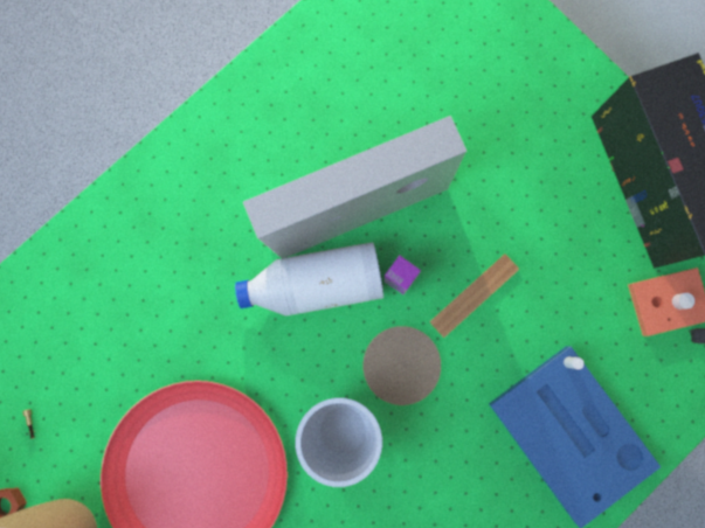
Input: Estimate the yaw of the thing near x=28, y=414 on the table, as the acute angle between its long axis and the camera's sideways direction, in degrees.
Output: 75
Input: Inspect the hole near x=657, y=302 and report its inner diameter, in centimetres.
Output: 1.3
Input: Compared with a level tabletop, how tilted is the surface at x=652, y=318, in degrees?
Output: 0
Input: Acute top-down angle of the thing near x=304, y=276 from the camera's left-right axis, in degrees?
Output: 10
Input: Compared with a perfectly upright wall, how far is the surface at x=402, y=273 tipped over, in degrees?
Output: 90
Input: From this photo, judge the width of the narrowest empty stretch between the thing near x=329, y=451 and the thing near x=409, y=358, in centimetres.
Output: 2.3
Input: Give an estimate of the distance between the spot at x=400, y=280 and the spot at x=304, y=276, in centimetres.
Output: 10.1
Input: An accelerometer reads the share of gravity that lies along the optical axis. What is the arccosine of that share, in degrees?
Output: 7
